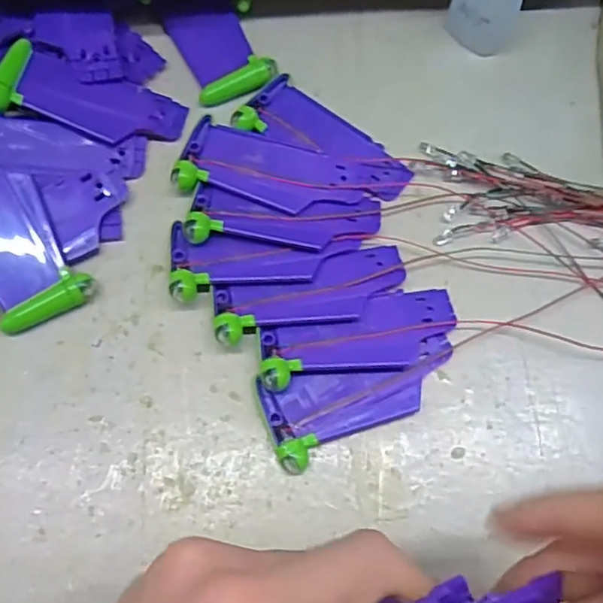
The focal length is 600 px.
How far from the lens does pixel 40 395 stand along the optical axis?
0.869 feet

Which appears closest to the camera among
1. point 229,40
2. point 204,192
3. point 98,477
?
point 98,477

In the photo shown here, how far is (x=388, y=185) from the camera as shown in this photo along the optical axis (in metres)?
0.302

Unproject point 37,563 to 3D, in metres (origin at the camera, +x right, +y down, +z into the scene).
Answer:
(-0.105, 0.104, 0.240)

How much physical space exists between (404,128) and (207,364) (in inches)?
6.30

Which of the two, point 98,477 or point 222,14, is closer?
point 98,477

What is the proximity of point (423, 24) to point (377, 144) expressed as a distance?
9.0 centimetres

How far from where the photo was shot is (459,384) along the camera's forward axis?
272mm

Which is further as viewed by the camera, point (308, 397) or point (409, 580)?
point (308, 397)

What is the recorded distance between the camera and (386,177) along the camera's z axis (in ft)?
0.992

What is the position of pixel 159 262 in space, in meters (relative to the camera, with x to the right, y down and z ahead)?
(-0.068, -0.019, 0.287)

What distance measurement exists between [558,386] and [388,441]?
0.082 meters

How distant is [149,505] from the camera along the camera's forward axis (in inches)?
9.85

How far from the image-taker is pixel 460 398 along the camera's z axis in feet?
0.887

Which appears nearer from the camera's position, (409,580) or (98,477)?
(409,580)

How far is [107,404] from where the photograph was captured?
10.44 inches

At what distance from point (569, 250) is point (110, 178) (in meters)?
0.225

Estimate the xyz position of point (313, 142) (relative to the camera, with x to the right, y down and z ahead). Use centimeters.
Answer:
(0.6, -8.0, 30.5)

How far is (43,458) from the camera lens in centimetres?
25.5

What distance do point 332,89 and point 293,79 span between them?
22 mm

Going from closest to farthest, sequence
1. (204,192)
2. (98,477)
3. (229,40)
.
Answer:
1. (98,477)
2. (204,192)
3. (229,40)

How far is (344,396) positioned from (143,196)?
0.139 meters

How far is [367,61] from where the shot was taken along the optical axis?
0.333m
